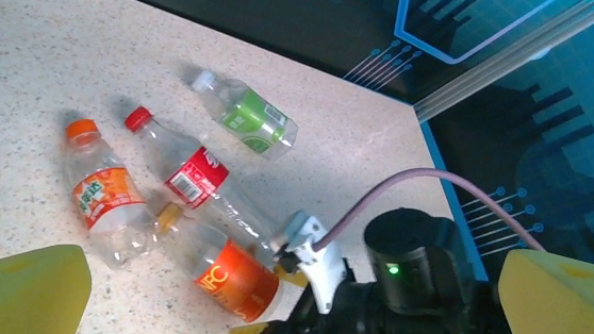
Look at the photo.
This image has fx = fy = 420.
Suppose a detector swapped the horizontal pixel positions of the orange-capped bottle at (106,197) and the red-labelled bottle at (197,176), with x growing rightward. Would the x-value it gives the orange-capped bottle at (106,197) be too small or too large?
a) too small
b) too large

b

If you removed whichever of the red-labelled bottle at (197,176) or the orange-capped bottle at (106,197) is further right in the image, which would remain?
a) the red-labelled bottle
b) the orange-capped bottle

b

